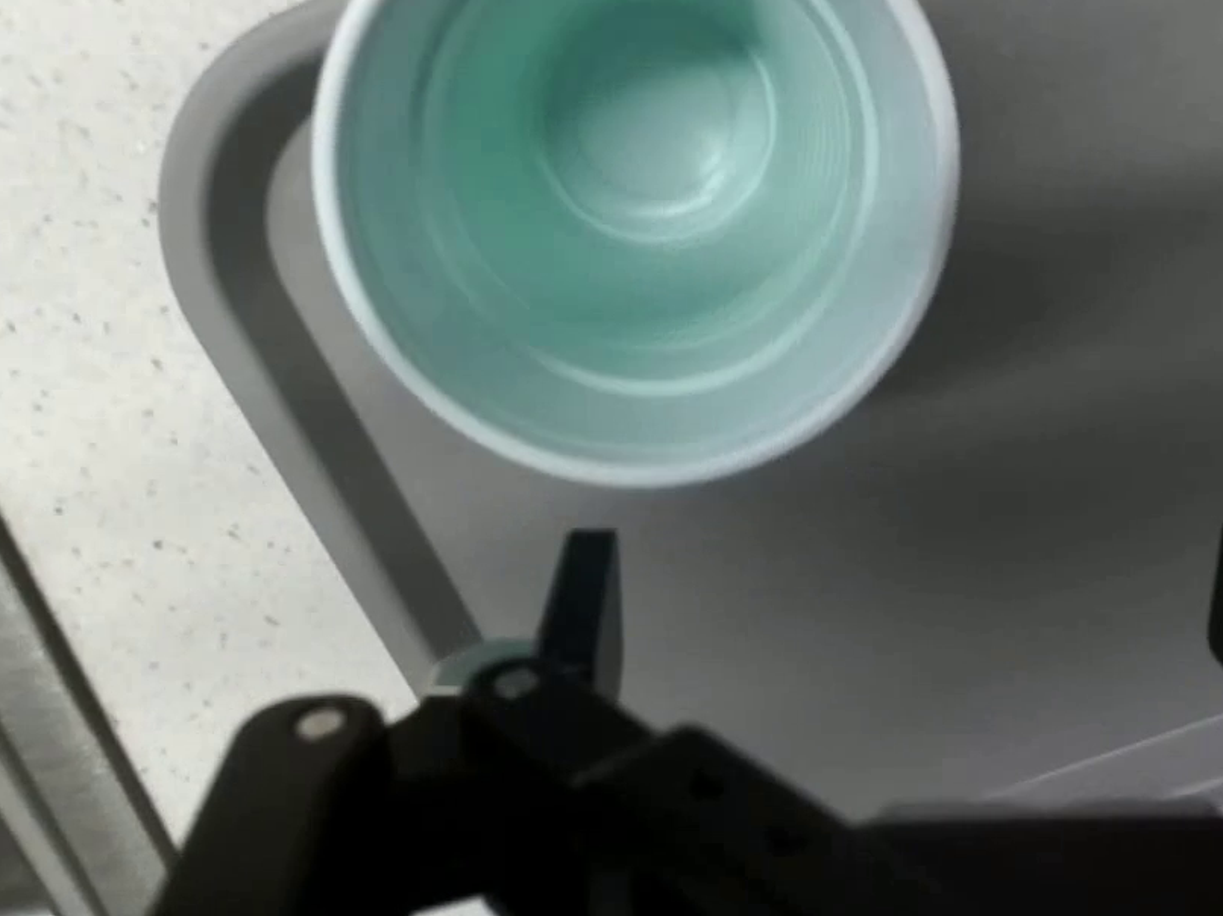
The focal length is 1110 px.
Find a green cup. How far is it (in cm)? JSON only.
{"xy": [635, 108], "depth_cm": 26.6}
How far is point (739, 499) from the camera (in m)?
0.311
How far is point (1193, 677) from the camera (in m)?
0.338
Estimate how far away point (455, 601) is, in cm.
31.7
